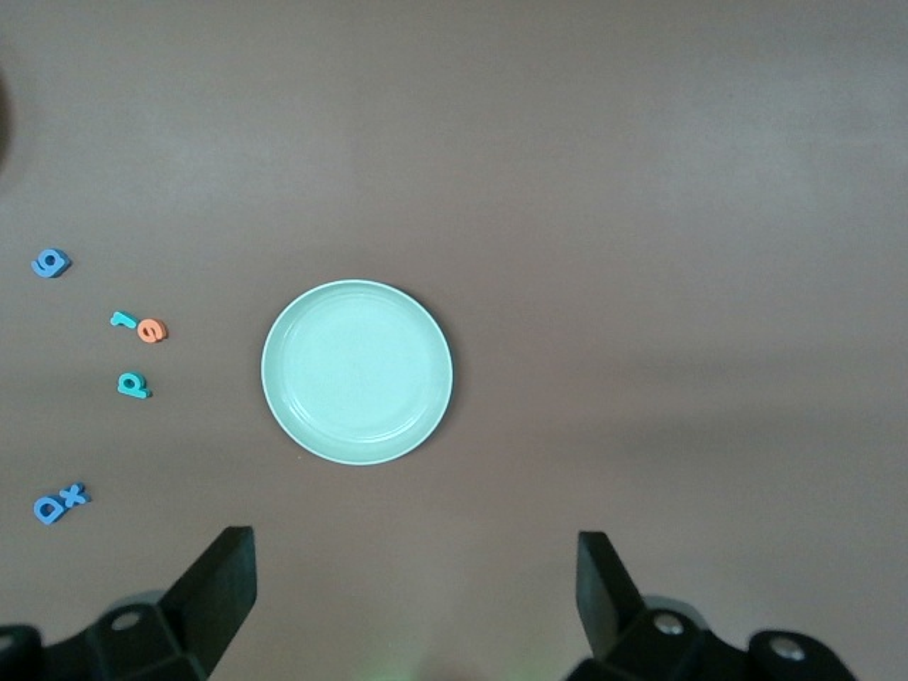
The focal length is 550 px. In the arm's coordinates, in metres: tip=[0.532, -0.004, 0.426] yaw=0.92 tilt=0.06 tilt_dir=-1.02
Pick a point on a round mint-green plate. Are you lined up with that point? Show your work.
Round mint-green plate: at (358, 372)
Spot straight below the gripper: (451, 331)
Offset right in the picture ~ -0.100 m
Offset up in the picture ~ -0.044 m
Picture right, in the arm's axes = (cos(yaw), sin(yaw)) = (cos(0.92), sin(0.92)) = (0.606, 0.796)
Picture up, in the arm's axes = (-sin(yaw), cos(yaw)) = (-0.796, 0.606)
Move = offset right * picture right + offset up * picture up = -0.100 * (0.606, 0.796) + (-0.044) * (-0.796, 0.606) = (-0.026, -0.106) m
Target = tip + move = (0.532, -0.004) + (-0.026, -0.106) = (0.506, -0.110) m
Length of the move = sqrt((-0.026)**2 + (-0.106)**2) = 0.109 m
Lined up (within 0.02 m)? 0.109 >= 0.02, so no
